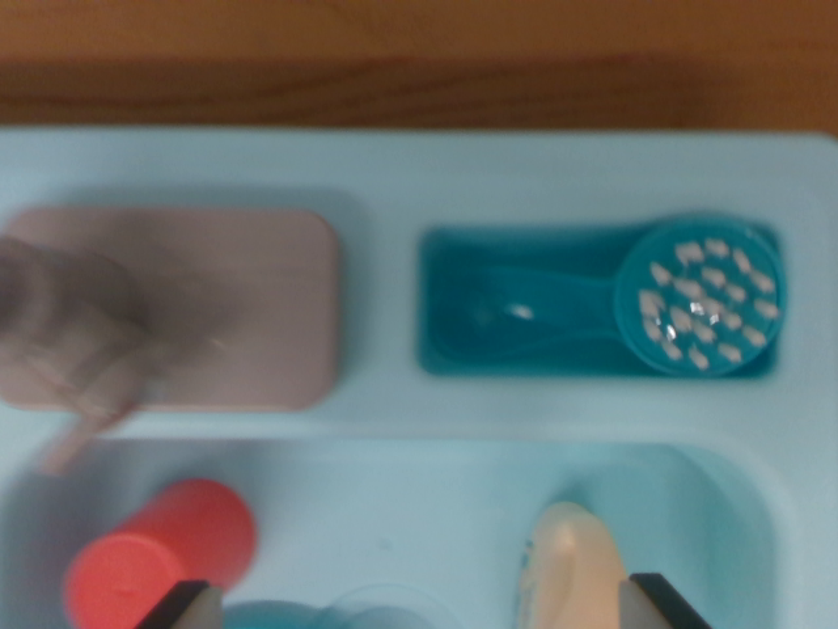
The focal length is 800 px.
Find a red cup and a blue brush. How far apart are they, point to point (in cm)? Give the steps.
Red cup: pixel (193, 533), depth ~ 22.6 cm
Blue brush: pixel (694, 300), depth ~ 19.4 cm
Difference in the image plane ~ 14.5 cm
Depth difference = 22.6 - 19.4 = 3.2 cm
Distance = sqrt(difference in the image plane**2 + depth difference**2) = sqrt(14.5**2 + 3.2**2) = 14.8 cm
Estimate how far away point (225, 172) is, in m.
0.203
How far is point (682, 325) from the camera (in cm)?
19.3
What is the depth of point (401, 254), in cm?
20.3
